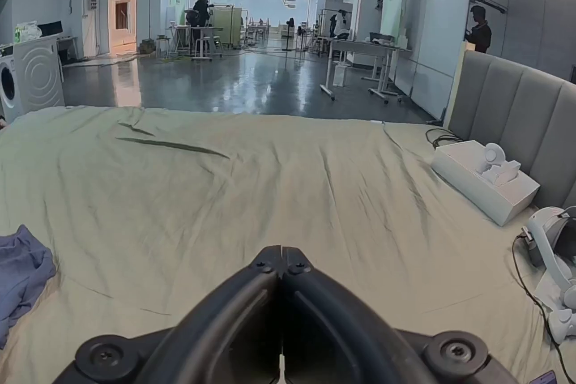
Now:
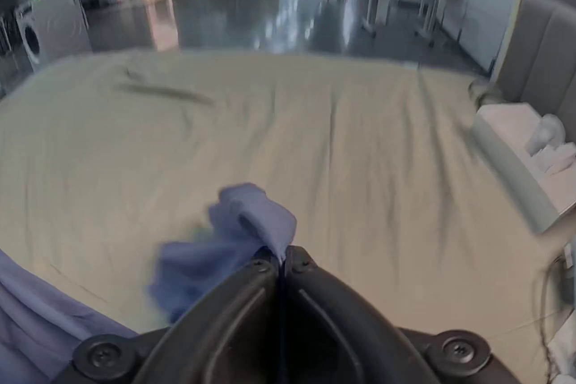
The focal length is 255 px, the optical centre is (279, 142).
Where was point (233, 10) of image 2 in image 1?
[196, 74]
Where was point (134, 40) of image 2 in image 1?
[97, 99]
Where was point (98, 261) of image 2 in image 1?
[154, 286]
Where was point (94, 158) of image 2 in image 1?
[121, 200]
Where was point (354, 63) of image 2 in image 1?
[331, 121]
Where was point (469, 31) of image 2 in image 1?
[420, 86]
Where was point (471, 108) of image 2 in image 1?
[430, 148]
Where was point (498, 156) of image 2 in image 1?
[457, 179]
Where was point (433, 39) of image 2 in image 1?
[387, 97]
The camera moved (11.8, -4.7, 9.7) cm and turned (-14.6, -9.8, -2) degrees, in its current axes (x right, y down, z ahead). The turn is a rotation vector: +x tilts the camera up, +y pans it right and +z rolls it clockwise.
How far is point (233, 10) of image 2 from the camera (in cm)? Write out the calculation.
Same point in image 1: (196, 74)
Lens distortion: too large to triangulate
Estimated depth: about 368.8 cm
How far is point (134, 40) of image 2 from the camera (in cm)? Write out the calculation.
Same point in image 1: (97, 99)
Lens distortion: too large to triangulate
Estimated depth: about 278.2 cm
